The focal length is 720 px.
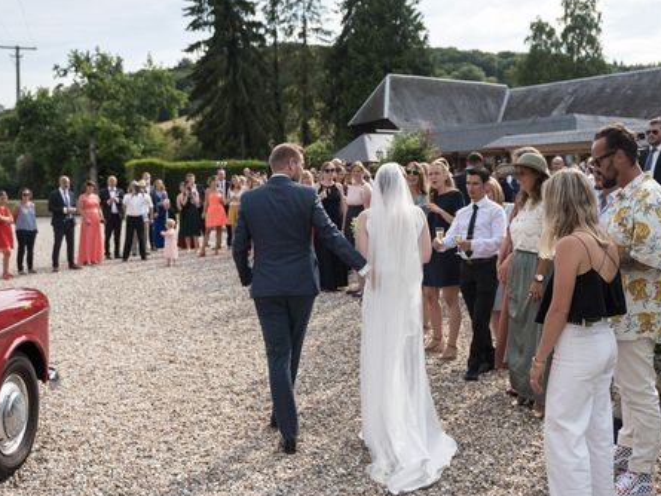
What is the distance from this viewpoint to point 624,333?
4.05 metres

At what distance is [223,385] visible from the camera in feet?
22.4

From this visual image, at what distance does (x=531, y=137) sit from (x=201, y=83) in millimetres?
22347

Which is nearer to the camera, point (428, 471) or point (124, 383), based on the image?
point (428, 471)

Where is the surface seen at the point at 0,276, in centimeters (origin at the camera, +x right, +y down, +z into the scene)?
(-692, 61, 1504)

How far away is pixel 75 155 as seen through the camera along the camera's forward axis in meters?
52.4

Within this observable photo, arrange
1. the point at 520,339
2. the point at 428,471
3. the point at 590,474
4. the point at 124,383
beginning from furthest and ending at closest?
the point at 124,383 → the point at 520,339 → the point at 428,471 → the point at 590,474

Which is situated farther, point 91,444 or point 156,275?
point 156,275

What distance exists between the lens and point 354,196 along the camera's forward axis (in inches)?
438

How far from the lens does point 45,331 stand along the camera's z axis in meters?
5.14

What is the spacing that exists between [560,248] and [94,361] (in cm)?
578

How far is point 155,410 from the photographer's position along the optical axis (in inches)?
239

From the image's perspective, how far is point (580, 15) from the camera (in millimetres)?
60875

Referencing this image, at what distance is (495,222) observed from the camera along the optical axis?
21.5ft

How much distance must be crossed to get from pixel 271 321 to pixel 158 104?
5181 centimetres

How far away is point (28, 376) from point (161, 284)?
8.68 m

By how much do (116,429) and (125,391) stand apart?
3.58ft

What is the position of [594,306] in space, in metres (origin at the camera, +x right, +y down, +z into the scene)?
(1.27, 0.28, 3.46)

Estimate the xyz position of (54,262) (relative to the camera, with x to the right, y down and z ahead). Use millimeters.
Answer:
(-6084, 309, 15801)

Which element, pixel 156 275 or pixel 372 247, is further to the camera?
pixel 156 275

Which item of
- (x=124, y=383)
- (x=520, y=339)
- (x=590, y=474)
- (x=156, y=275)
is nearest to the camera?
(x=590, y=474)

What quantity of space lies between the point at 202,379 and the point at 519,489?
3584 millimetres

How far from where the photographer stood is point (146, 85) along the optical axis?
175ft
